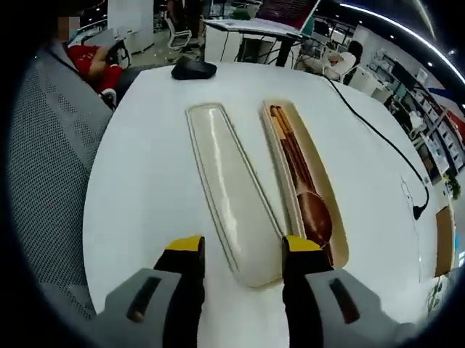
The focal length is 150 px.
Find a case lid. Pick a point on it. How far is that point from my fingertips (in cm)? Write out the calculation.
Where the fingertips would meet: at (253, 232), depth ≈ 12.8 cm
Case lid: at (231, 199), depth ≈ 14.7 cm
Ahead = object depth - fingertip depth = 14.7 - 12.8 = 1.9 cm
Right of the fingertips ≈ -2.0 cm
Down from the fingertips ≈ -2.6 cm
Straight-line distance = √(ahead² + right² + down²) = √(1.9² + (-2.0)² + (-2.6)²) = 3.8 cm
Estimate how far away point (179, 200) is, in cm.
13.8
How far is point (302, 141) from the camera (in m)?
0.19
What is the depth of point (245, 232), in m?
0.13
